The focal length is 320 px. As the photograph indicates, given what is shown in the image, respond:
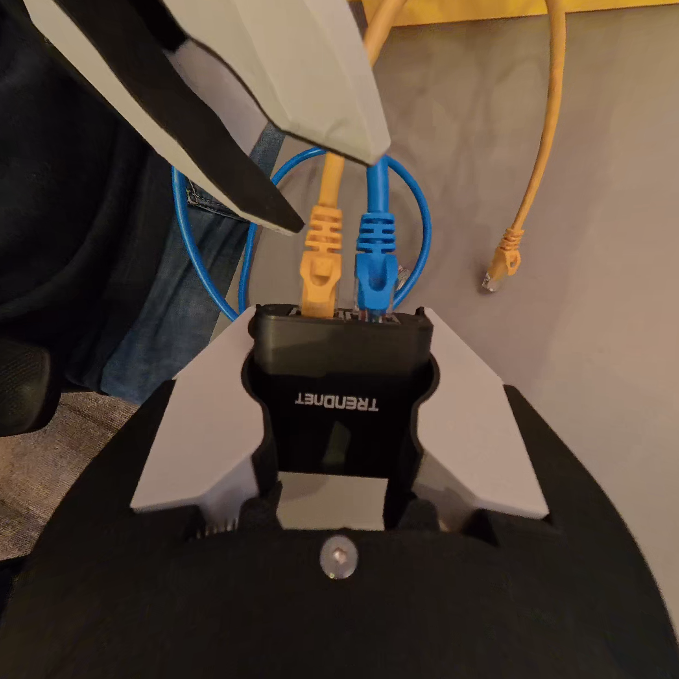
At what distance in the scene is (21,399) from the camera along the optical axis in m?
0.24

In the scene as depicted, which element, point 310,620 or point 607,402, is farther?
point 607,402

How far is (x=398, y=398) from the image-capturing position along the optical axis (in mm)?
95

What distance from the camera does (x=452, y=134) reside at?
25.1 cm

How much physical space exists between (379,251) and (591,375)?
0.603 ft

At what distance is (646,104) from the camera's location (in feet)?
0.71

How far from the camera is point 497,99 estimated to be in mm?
247

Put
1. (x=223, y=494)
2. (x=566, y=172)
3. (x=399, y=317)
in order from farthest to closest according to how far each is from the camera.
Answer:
1. (x=566, y=172)
2. (x=399, y=317)
3. (x=223, y=494)

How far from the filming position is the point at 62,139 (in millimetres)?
247

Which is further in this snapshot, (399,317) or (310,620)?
(399,317)

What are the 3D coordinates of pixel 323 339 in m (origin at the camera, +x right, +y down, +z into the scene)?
(-0.004, 0.000, 0.090)

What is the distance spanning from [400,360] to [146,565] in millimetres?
71

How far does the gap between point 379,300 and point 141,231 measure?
1.024 feet

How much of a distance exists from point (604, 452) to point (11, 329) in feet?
1.47

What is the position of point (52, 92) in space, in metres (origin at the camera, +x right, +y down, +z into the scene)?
(-0.218, -0.188, 0.240)

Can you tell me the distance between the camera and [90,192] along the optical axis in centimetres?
27.0

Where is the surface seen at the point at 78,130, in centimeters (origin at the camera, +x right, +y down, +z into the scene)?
(-21.2, -17.0, 25.6)

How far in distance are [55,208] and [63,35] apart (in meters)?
0.22

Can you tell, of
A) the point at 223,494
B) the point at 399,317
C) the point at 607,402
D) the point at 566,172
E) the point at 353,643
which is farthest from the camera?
the point at 566,172

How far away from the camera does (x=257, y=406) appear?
81 millimetres

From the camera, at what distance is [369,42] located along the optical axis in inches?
3.34

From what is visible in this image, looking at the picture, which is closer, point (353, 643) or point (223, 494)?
point (353, 643)

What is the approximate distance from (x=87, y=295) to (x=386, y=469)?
1.086 feet
